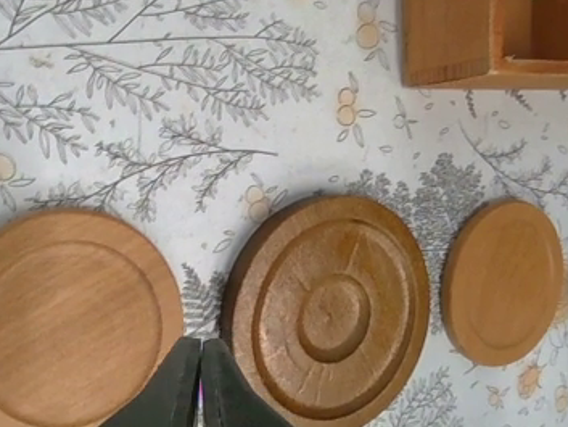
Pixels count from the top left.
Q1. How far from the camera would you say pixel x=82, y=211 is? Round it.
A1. 22 centimetres.

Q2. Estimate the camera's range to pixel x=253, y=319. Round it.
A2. 26 centimetres.

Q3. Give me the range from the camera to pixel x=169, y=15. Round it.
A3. 24 centimetres.

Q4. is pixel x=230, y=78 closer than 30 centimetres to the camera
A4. Yes.

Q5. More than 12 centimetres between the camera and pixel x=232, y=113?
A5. Yes.

